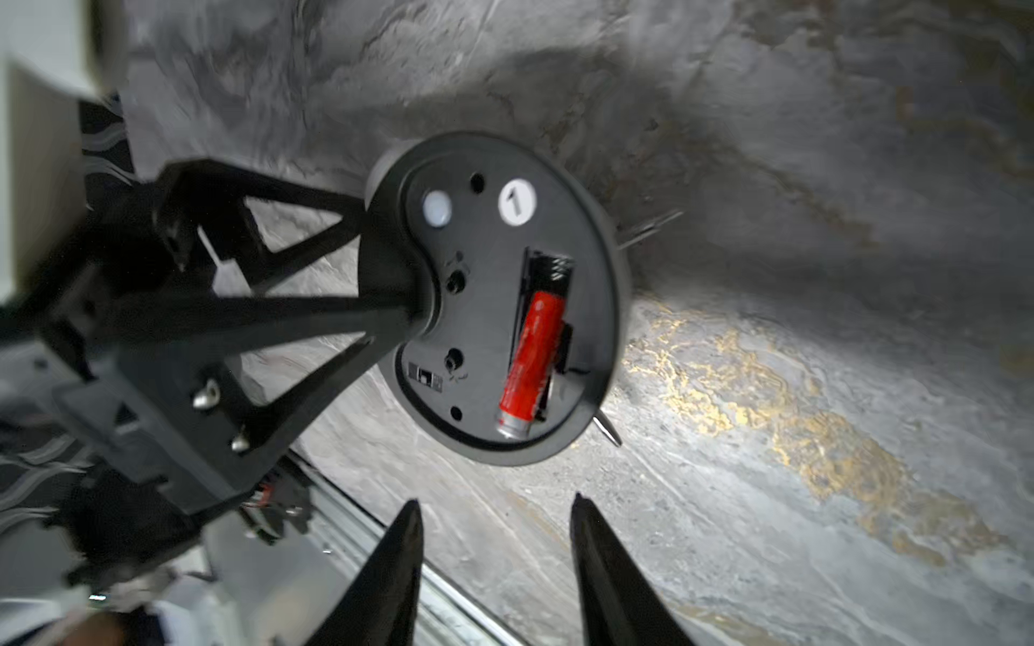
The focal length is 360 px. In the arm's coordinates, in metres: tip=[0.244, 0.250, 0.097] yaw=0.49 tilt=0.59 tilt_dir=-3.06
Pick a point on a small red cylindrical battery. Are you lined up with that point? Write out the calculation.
Small red cylindrical battery: pixel (543, 321)
Where the gripper would land: (563, 444)
Gap right in the image ≈ -0.008 m
Gap up in the image ≈ 0.043 m
Image right, in the arm's axes = (cos(yaw), sin(yaw)) = (cos(0.49), sin(0.49)) = (0.882, 0.471)
Image up, in the arm's axes = (-sin(yaw), cos(yaw)) = (-0.471, 0.882)
Move = gap right · image right + gap up · image up = -0.008 · (0.882, 0.471) + 0.043 · (-0.471, 0.882) = (-0.027, 0.034) m
Goal = tip + move = (0.244, 0.250) + (-0.027, 0.034) = (0.217, 0.284) m
Distance to move = √((-0.027)² + 0.034²) = 0.043 m
Lined up (within 0.02 m)? 0.043 ≥ 0.02, so no
